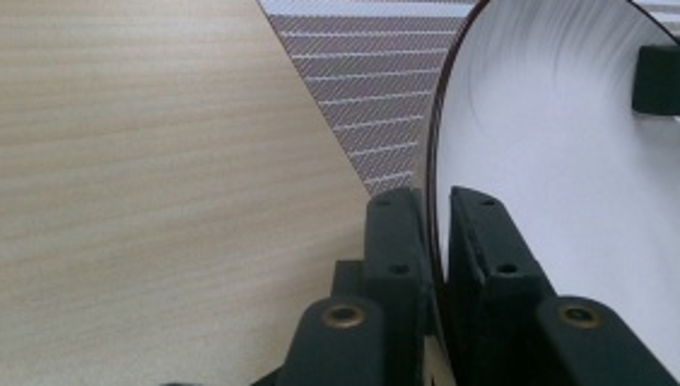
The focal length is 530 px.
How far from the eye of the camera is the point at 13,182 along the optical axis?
14.8 centimetres

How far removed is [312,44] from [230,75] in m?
0.045

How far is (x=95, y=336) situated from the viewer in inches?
5.23

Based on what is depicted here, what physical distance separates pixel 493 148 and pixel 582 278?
0.193 ft

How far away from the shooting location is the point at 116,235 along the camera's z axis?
0.149 meters

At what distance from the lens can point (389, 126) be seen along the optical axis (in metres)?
0.216

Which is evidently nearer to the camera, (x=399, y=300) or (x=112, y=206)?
(x=399, y=300)

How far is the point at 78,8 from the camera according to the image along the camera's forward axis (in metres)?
0.191

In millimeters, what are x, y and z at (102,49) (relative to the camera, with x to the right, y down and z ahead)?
(-80, -49, 184)

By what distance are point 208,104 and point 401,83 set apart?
0.090m

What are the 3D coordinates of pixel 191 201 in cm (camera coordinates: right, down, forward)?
(-4.5, 0.3, 16.4)

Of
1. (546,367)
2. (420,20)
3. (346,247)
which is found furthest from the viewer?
(420,20)

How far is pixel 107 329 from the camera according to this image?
0.442 feet

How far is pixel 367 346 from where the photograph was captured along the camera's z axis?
65 mm

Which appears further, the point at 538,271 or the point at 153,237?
the point at 153,237

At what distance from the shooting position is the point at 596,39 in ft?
0.593

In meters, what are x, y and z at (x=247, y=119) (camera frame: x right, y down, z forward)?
(-0.033, -0.026, 0.190)

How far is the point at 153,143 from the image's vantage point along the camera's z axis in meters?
0.171

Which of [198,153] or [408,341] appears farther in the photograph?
[198,153]

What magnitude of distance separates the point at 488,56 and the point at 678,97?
0.071 m

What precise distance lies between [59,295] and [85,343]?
0.014 metres

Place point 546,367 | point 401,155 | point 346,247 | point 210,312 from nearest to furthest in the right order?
point 546,367
point 210,312
point 346,247
point 401,155

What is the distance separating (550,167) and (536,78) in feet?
0.104
